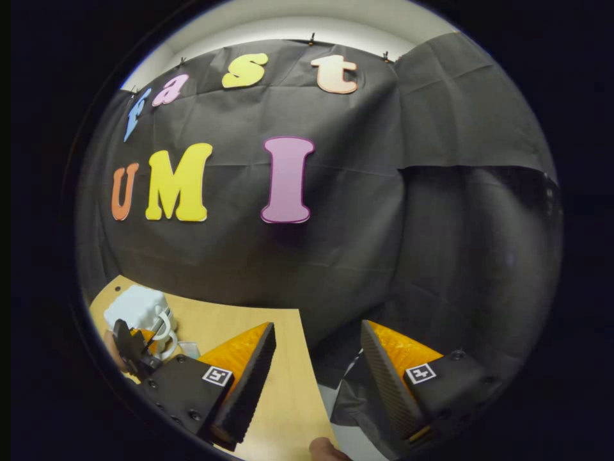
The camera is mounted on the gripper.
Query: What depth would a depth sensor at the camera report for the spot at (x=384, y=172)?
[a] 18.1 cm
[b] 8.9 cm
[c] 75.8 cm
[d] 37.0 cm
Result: c
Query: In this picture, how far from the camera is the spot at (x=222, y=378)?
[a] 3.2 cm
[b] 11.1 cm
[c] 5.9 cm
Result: c
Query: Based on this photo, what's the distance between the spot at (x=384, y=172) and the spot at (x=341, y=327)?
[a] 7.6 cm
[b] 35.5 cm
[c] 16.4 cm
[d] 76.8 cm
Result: d
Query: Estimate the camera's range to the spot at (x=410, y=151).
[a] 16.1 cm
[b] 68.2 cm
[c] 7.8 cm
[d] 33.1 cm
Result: b
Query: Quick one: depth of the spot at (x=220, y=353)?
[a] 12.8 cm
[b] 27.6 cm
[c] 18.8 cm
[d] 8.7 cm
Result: d
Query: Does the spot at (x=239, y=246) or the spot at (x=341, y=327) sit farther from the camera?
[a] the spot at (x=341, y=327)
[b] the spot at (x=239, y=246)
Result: a
